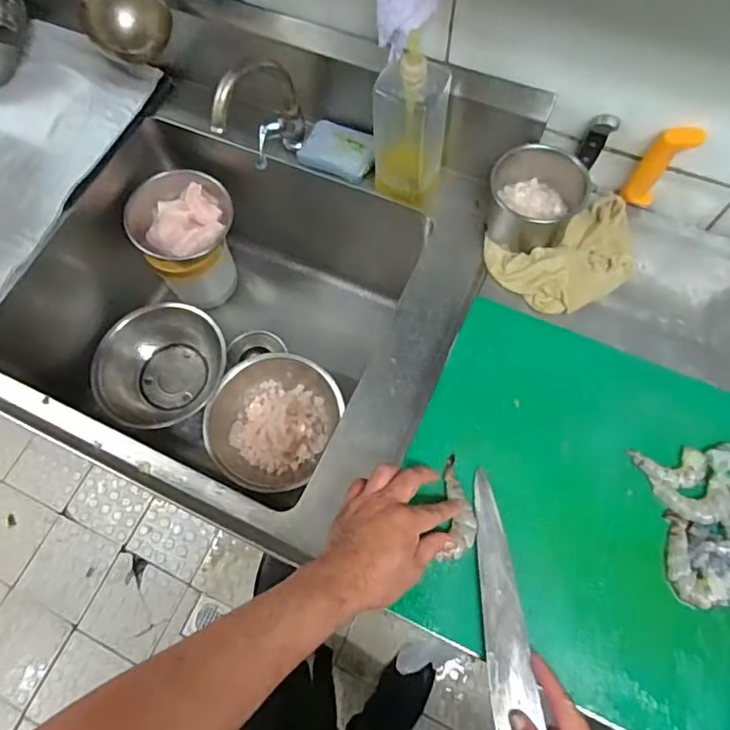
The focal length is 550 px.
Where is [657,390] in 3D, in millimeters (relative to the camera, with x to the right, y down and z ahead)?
(349, 30, 659)

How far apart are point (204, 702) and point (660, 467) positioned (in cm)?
50.9

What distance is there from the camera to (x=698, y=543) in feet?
1.92

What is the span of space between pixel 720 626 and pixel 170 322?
948 millimetres

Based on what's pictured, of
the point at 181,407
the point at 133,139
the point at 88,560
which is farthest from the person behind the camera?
the point at 88,560

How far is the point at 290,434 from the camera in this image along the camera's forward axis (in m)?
0.97

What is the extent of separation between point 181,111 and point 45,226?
0.998ft

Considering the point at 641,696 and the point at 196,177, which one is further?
the point at 196,177

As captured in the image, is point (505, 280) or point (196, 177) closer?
point (505, 280)

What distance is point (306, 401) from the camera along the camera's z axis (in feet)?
3.33

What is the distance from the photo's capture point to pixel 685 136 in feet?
2.06

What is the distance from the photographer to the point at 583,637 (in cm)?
56.8

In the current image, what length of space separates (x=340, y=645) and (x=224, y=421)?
2.510 ft

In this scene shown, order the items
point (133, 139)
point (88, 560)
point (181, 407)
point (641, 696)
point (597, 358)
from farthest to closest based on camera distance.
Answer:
1. point (88, 560)
2. point (181, 407)
3. point (133, 139)
4. point (597, 358)
5. point (641, 696)

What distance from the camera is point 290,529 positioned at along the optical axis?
64.5 cm

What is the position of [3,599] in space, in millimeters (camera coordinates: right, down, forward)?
(-1027, 665, 1572)

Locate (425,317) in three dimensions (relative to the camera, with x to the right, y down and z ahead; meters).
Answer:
(0.083, -0.066, 0.759)

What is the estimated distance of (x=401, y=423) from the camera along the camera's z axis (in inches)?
27.06

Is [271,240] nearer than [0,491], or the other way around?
[271,240]

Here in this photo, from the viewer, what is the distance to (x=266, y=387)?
3.351 feet

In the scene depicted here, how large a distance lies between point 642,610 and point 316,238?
86.9cm

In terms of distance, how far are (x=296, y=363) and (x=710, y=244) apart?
68.7 cm

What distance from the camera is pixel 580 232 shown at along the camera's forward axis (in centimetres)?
76.2
